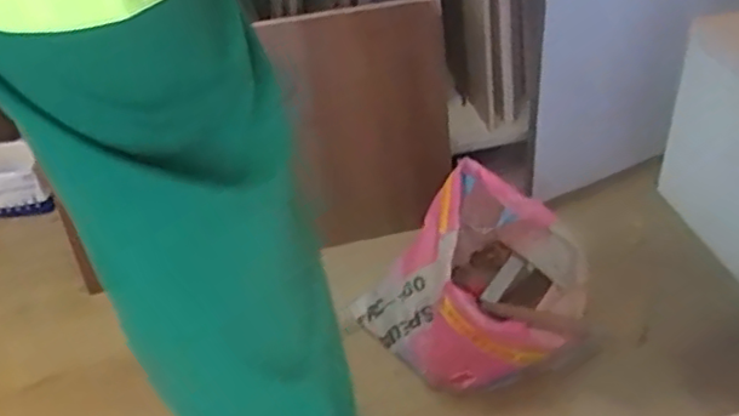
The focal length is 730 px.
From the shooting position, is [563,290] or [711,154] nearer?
[711,154]

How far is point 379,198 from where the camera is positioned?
51.62 inches

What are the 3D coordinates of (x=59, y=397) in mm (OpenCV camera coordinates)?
(-471, 288, 1115)

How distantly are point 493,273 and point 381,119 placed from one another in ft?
1.109

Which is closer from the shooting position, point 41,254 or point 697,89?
point 697,89

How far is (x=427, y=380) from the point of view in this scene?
1037 millimetres

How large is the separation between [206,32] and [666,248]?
1.034 metres

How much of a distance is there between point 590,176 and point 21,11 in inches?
37.71

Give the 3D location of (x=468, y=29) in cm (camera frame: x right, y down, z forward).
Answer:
(17.9, -32.2, 131.8)

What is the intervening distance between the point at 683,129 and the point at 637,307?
1.771 ft

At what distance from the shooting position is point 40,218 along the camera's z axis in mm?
1353

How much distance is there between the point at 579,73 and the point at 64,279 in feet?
2.975

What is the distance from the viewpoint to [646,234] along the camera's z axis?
121.5cm

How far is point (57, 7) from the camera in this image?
0.235 metres

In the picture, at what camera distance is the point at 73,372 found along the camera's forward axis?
1137mm

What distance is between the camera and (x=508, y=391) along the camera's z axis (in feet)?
3.278

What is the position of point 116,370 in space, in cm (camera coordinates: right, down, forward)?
(-38.7, 24.9, 112.1)

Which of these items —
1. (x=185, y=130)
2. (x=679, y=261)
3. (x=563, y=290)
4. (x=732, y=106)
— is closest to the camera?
(x=185, y=130)

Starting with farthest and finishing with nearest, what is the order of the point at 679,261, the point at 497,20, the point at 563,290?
the point at 497,20 → the point at 679,261 → the point at 563,290

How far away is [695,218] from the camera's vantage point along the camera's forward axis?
2.623ft

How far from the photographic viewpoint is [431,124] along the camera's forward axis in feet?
4.154

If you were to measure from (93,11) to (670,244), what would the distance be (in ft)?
3.533

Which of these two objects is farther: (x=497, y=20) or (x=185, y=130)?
(x=497, y=20)
